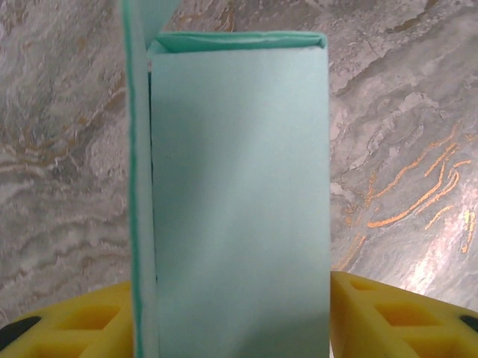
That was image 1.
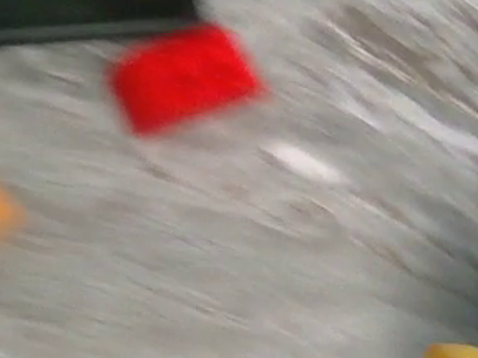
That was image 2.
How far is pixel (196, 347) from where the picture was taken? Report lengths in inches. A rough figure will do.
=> 10 inches
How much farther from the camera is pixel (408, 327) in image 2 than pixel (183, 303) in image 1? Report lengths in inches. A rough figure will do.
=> 8 inches
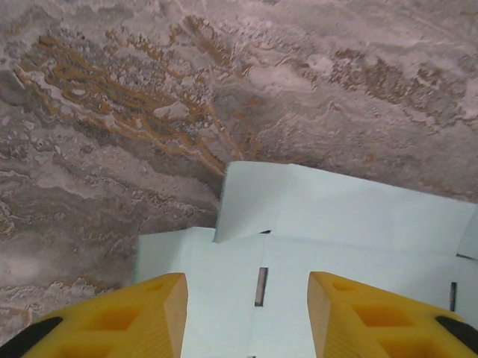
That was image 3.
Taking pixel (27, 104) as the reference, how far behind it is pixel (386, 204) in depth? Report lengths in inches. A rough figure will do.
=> 2 inches
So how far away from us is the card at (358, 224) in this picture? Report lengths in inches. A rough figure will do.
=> 7 inches
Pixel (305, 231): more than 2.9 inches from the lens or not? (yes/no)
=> yes
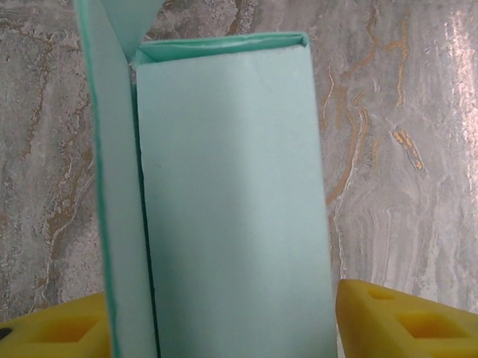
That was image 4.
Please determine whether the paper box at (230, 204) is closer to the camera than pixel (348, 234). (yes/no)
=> yes
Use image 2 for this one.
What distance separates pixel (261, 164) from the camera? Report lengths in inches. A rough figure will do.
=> 11 inches
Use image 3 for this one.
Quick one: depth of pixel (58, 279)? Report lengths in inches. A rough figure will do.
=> 5 inches
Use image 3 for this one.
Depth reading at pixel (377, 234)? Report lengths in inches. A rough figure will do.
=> 7 inches
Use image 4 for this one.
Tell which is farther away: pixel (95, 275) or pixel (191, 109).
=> pixel (95, 275)
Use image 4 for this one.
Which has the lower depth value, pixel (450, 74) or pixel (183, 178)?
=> pixel (183, 178)
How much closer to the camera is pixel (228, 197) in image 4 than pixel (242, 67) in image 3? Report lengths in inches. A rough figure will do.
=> 4 inches
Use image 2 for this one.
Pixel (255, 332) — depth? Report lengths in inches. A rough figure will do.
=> 10 inches
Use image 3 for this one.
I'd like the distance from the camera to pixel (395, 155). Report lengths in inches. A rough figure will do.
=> 8 inches
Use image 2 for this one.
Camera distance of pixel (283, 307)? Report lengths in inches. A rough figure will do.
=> 10 inches
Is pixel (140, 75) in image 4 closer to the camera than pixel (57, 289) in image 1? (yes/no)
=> yes
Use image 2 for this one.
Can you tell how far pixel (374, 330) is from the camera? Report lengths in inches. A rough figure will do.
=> 10 inches
